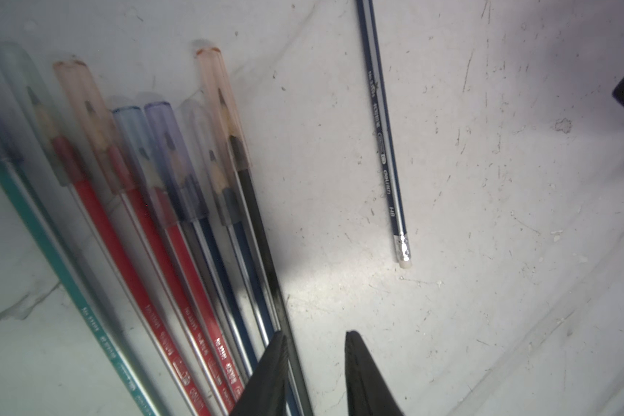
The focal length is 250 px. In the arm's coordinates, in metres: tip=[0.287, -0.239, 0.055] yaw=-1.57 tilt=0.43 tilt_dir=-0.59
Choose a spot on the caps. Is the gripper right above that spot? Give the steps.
Caps: at (222, 103)
Spot straight below the gripper: (302, 296)
Error right in the picture ~ -0.036 m
Error up in the picture ~ 0.091 m
Picture right, in the arm's axes = (cos(yaw), sin(yaw)) = (cos(-1.57), sin(-1.57)) = (0.001, -1.000)
Picture up, in the arm's axes = (-sin(yaw), cos(yaw)) = (1.000, 0.001)
Move = error right * picture right + error up * picture up = -0.036 * (0.001, -1.000) + 0.091 * (1.000, 0.001) = (0.091, 0.036) m
Goal = tip + move = (0.287, -0.239) + (0.091, 0.036) = (0.378, -0.203) m
Length of the move = sqrt(0.091**2 + 0.036**2) = 0.098 m
Lined up (within 0.02 m)? 0.098 >= 0.02, so no
